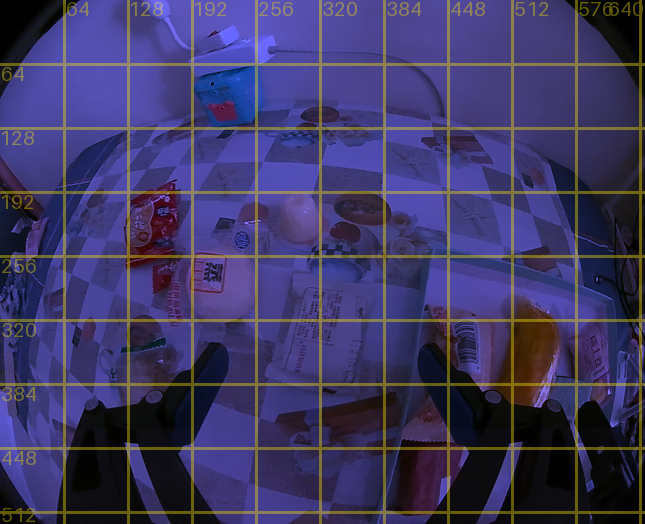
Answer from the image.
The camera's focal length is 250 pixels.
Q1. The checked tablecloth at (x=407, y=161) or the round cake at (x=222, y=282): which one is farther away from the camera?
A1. checked tablecloth

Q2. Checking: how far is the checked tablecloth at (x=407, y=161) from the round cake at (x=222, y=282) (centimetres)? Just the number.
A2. 23

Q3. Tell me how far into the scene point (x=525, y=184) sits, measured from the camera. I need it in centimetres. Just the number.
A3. 23

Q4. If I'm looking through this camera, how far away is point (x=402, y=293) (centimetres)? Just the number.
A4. 19

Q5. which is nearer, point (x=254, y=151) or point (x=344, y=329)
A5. point (x=344, y=329)

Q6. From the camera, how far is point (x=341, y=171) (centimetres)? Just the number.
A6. 24

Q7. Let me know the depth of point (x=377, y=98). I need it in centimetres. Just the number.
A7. 29

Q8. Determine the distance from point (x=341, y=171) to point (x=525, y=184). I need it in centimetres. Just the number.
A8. 25

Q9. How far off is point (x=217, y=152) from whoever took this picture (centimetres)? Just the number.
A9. 27

